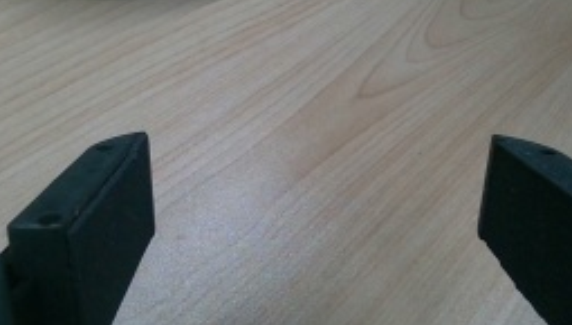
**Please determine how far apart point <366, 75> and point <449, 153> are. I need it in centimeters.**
4.4 centimeters

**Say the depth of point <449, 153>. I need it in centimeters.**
16.7 centimeters

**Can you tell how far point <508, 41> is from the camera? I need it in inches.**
8.2 inches

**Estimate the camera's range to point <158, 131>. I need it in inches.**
6.4 inches

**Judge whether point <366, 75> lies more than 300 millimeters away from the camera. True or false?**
False

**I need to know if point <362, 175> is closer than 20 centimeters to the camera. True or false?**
True

